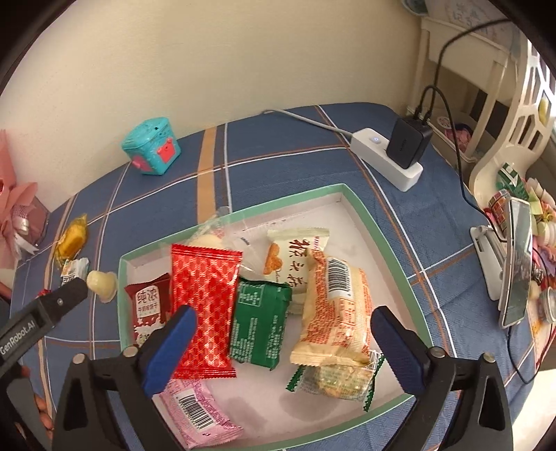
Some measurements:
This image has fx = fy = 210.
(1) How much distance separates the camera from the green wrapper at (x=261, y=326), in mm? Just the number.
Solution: 163
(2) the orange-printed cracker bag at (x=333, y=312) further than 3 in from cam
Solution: Yes.
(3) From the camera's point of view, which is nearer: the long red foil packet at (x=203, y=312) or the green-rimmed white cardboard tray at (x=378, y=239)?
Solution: long red foil packet
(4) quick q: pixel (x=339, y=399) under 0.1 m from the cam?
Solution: No.
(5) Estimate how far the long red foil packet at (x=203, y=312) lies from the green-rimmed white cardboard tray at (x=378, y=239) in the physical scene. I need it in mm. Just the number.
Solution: 180
